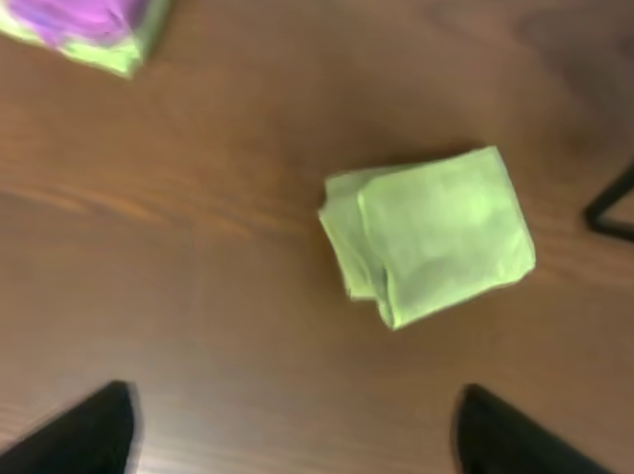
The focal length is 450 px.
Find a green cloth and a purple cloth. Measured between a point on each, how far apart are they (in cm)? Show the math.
Green cloth: pixel (422, 219), depth ≈ 35.0 cm
Purple cloth: pixel (96, 18), depth ≈ 32.1 cm
Difference across the image ≈ 28.1 cm
Depth difference = 35.0 - 32.1 = 2.9 cm
Distance = √(difference across the image² + depth difference²) = √(28.1² + 2.9²) = 28.2 cm
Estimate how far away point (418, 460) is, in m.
0.340
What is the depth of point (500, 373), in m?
0.363
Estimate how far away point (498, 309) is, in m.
0.375
